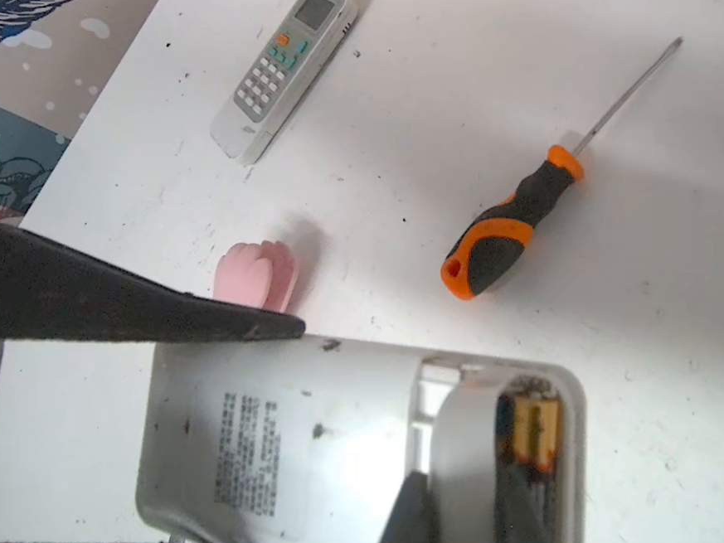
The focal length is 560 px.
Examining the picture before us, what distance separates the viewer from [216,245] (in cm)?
40.6

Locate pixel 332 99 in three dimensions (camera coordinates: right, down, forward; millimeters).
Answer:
(-18, -109, 373)

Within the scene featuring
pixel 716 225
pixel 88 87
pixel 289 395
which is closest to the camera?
pixel 289 395

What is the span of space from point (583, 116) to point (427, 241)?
100 millimetres

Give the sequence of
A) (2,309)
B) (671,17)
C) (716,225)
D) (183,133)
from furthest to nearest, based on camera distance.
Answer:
(183,133) → (671,17) → (716,225) → (2,309)

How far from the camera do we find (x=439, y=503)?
0.092 metres

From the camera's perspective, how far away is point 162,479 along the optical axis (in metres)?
0.178

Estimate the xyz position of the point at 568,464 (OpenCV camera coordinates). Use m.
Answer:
(0.041, 0.035, 0.111)

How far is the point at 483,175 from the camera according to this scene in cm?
28.0

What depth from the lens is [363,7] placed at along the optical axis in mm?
379

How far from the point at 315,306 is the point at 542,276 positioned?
137 millimetres

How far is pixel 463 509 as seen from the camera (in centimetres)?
8.9

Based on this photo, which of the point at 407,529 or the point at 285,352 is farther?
the point at 285,352

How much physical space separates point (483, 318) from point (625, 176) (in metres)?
0.090

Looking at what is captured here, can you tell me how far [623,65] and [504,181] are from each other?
79 millimetres

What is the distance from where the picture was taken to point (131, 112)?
1.787 ft

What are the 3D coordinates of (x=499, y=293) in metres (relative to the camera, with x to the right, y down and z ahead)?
(0.065, 0.009, 0.258)

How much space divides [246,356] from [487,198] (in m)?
0.159

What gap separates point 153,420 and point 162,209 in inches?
12.11

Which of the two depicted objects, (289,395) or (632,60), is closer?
(289,395)

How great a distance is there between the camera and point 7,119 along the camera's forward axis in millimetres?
625

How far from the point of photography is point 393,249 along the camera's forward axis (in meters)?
0.307

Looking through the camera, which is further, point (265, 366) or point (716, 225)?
point (716, 225)
